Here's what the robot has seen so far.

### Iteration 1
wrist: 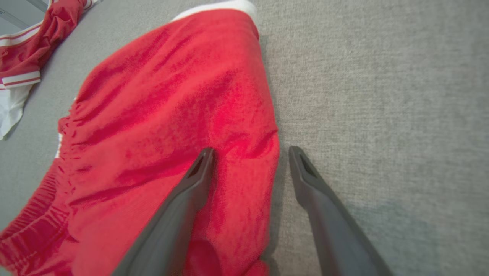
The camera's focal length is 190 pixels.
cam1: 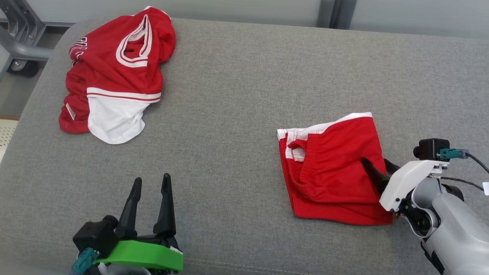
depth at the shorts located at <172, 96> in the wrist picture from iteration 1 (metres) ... 0.097

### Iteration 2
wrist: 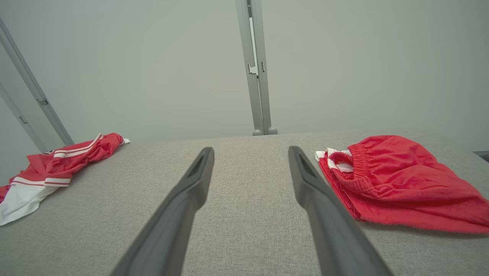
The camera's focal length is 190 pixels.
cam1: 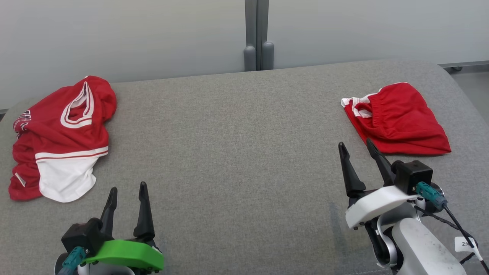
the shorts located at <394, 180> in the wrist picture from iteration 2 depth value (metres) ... 0.239
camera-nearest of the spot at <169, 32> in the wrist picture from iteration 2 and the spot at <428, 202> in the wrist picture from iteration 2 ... spot at <428, 202> in the wrist picture from iteration 2

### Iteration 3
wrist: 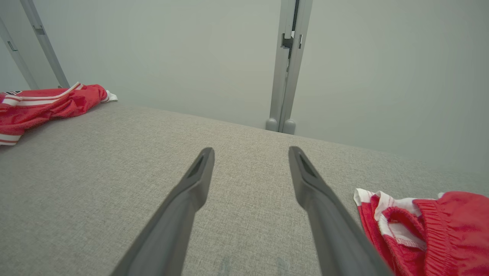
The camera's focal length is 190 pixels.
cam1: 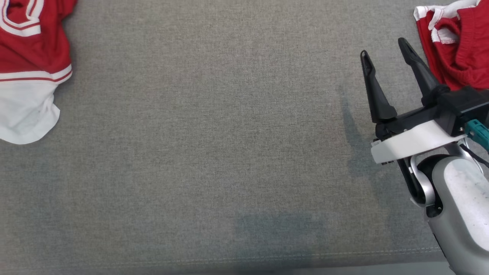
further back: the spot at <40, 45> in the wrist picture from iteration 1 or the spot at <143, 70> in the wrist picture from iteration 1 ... spot at <40, 45> in the wrist picture from iteration 1
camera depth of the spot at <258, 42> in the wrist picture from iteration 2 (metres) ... 0.629
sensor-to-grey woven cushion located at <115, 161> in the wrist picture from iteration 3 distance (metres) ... 0.256
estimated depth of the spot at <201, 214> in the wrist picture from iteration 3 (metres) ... 0.193
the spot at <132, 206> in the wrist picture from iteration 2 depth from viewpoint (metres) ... 0.299
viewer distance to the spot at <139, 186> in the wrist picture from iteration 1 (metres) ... 0.101
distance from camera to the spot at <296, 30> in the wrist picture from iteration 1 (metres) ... 0.115
